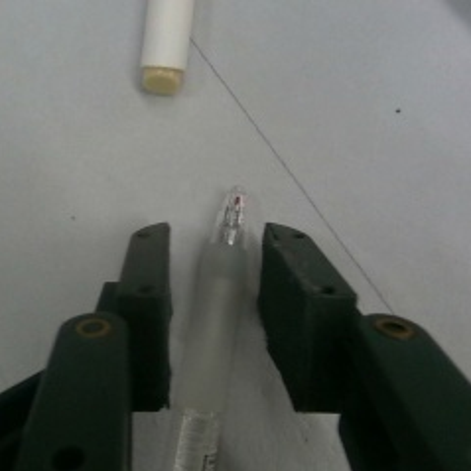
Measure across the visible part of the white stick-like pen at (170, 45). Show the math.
Real size ≈ 1.1 cm
Edge pixels: (145, 43), (188, 48)
Size in pixels = sqrt((188 - 145)^2 + (48 - 43)^2) = 43 px
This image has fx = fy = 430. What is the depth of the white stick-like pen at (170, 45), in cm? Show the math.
Distance from the camera = focal length * real size / size in pixels = 430 * 1.1 / 43 = 11.0 cm
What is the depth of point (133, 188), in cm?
11.7
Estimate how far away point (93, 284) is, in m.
0.112
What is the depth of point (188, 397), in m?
0.099
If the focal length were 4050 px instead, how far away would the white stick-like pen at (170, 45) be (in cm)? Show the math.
Distance from the camera = focal length * real size / size in pixels = 4050 * 1.1 / 43 = 103.6 cm
